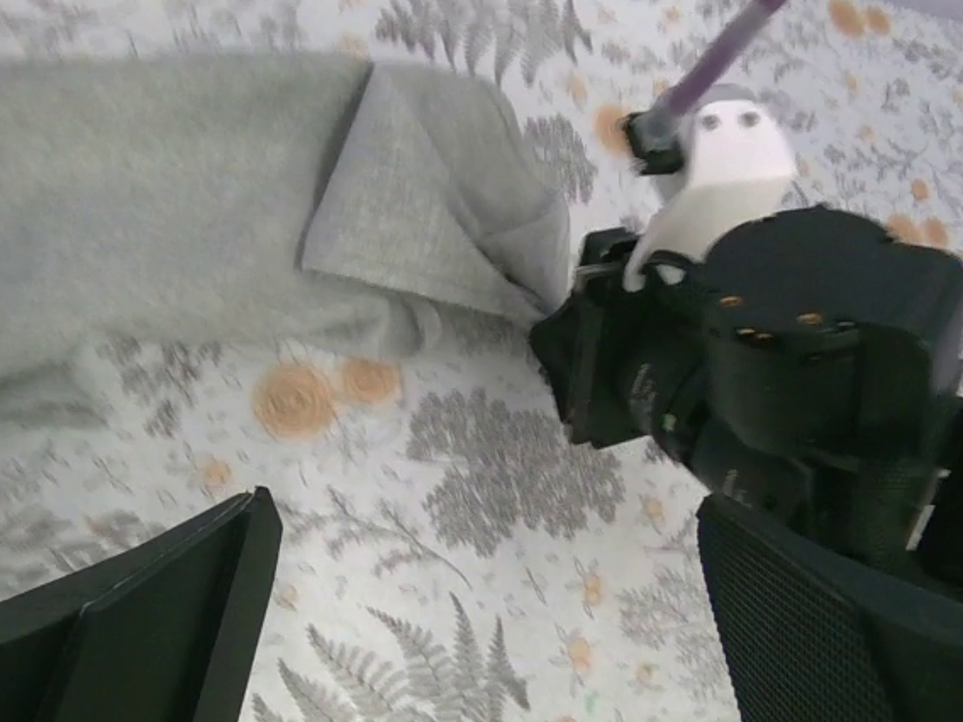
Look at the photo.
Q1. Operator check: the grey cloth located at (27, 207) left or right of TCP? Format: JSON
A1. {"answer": "left"}

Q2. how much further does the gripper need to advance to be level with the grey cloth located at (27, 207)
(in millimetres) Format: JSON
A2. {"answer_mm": 194}

